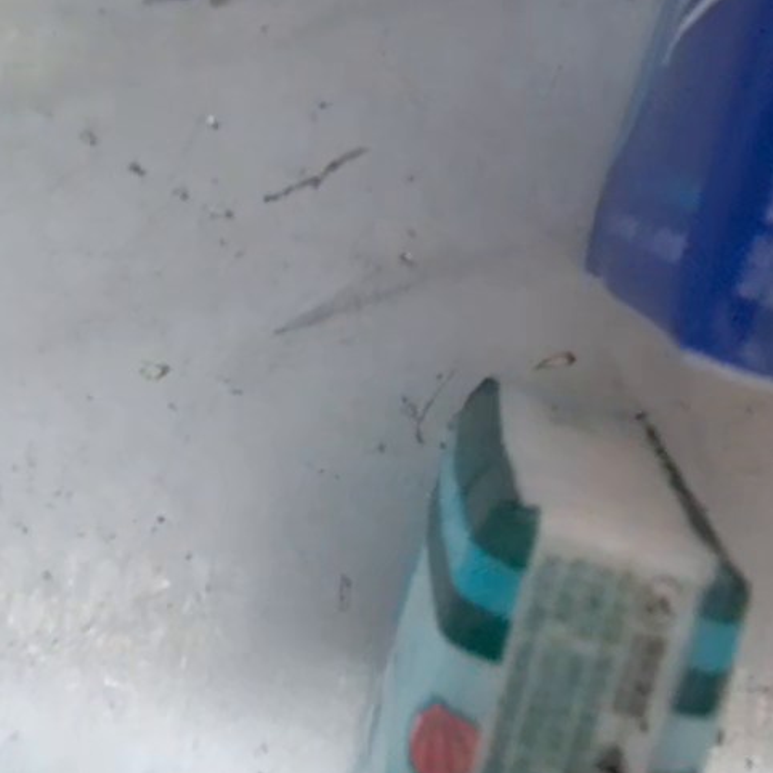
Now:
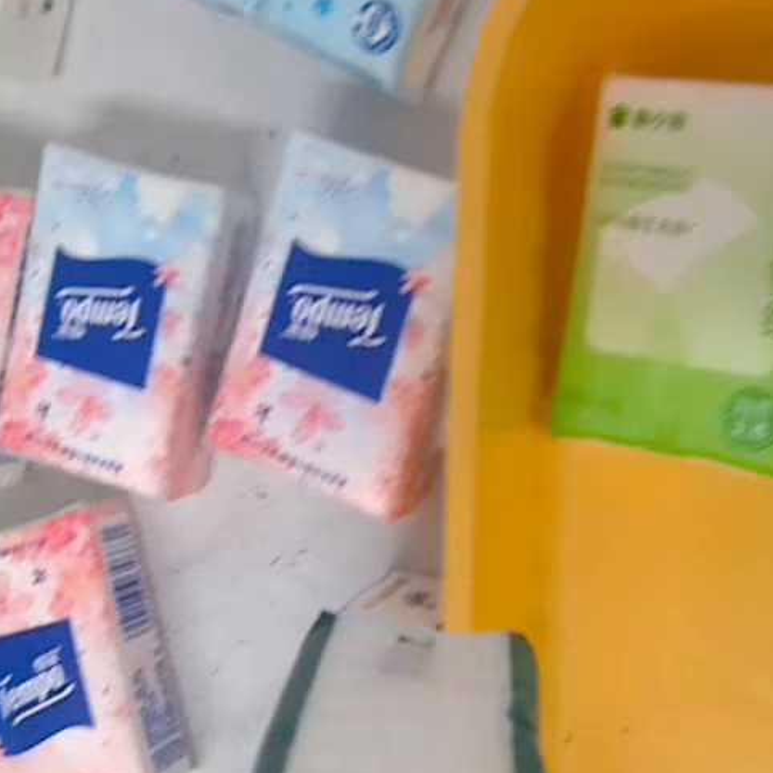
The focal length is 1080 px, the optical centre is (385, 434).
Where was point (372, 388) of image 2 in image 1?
out of view
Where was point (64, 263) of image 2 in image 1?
out of view
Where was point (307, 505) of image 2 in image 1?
out of view
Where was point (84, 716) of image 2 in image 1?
out of view
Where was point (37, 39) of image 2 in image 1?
out of view
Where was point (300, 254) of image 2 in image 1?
out of view
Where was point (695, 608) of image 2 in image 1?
out of view
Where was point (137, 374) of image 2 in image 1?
out of view
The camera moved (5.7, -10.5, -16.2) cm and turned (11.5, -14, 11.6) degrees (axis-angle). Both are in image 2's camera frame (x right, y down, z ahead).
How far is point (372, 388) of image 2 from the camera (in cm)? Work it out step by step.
In image 1: out of view, so can't triangulate
Depth by eye: about 24.7 cm
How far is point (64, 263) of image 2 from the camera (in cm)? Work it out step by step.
In image 1: out of view, so can't triangulate
Depth by eye: about 27.0 cm
